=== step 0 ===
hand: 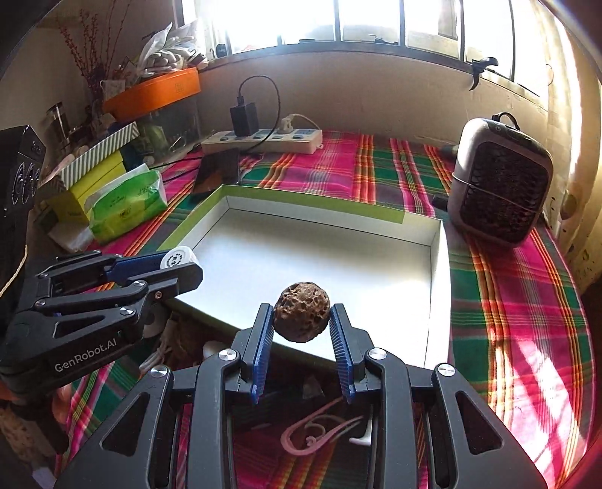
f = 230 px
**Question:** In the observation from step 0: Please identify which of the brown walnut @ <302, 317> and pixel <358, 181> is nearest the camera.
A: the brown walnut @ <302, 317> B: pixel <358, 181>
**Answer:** A

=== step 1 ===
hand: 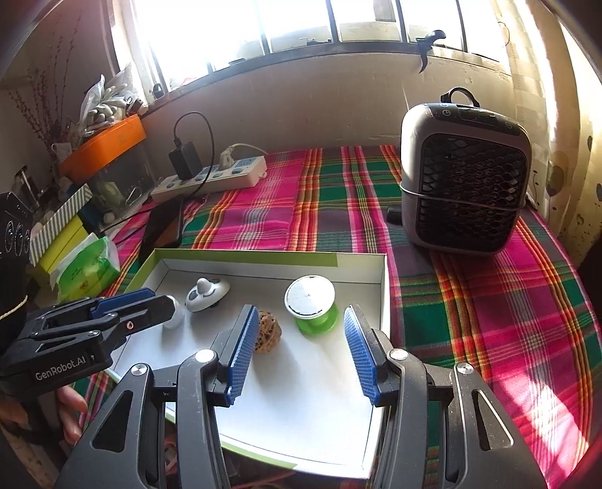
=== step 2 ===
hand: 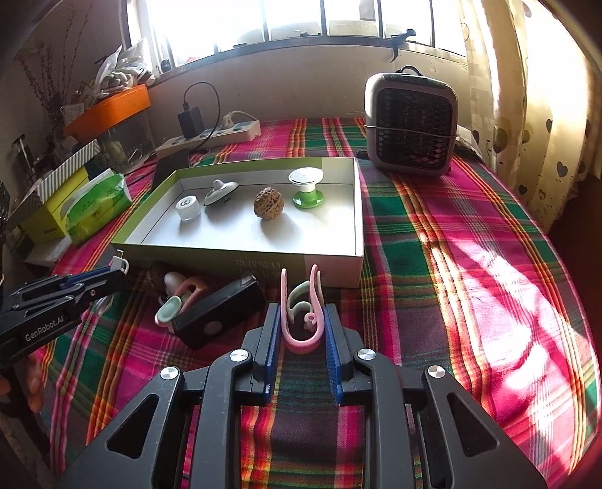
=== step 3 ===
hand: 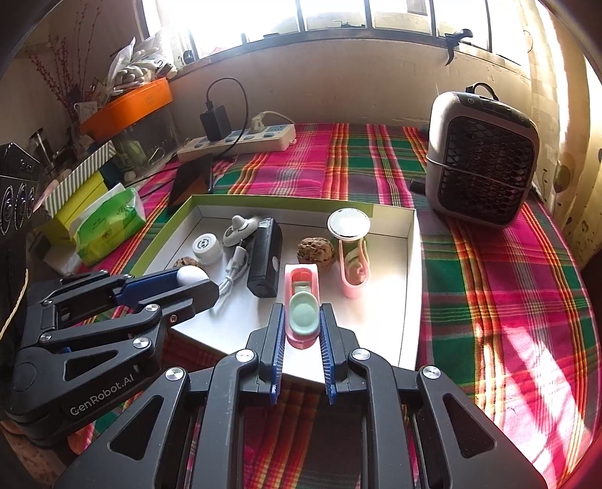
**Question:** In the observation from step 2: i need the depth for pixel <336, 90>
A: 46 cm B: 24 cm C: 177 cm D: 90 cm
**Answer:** A

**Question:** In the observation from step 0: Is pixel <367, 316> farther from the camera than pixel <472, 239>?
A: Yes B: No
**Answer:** B

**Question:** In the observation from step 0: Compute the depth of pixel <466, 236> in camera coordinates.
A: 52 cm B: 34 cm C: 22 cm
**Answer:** C

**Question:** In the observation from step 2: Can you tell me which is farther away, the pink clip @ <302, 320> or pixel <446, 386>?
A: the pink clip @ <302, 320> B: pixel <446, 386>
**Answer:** A

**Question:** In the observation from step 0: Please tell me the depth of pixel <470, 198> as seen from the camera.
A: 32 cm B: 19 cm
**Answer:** B

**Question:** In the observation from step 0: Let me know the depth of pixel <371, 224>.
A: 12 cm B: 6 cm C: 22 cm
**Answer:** C

